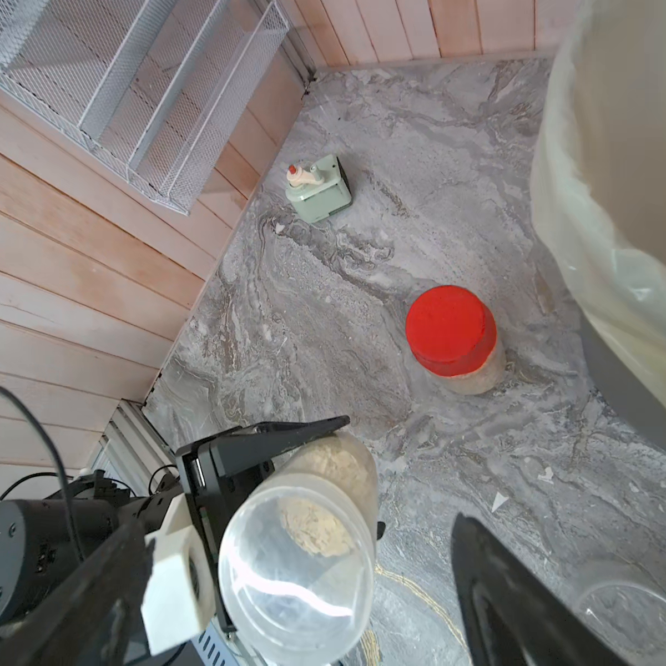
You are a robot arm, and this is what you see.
required lateral move for the red lid at (449,317)	right
the red lid at (449,317) approach depth from the gripper tips	21.6 cm
